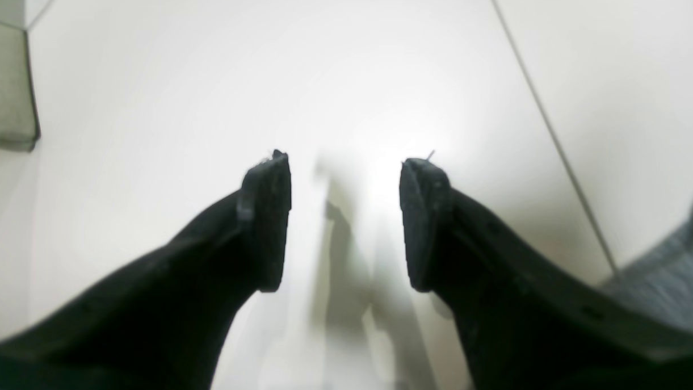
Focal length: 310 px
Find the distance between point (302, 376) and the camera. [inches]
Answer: Depth: 6.3 in.
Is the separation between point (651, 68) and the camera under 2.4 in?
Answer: no
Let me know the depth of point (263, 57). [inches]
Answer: Roughly 7.2 in.
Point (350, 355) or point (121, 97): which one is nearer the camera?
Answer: Point (350, 355) is closer to the camera.
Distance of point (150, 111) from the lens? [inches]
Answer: 8.3 in from the camera.
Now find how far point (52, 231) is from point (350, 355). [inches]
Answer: Approximately 9.8 in.
